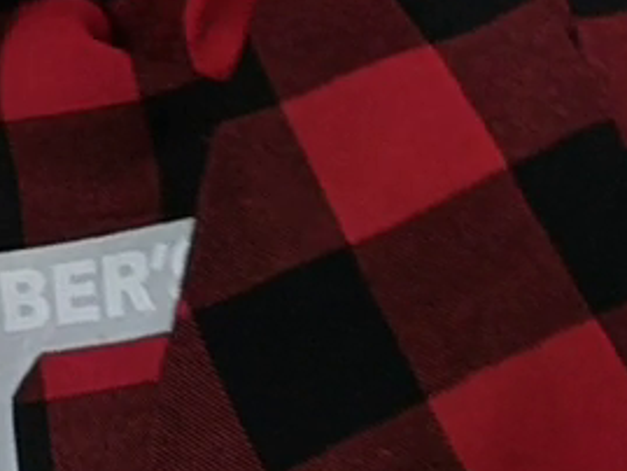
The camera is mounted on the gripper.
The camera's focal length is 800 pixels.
The camera sees pixel <420, 287> at a depth of 171 mm.
The camera depth at pixel <73, 194> is 203 mm.
Judging by eye, pixel <103, 385> is 193 mm from the camera.
The camera depth at pixel <40, 157> is 202 mm.
Measured from the camera, the closer of pixel <392, 404> and pixel <94, 17> is pixel <392, 404>.
Pixel <136, 301> has a depth from the camera of 196 mm.
Measured point to point, pixel <40, 157> and pixel <103, 385> are 61 mm apart.
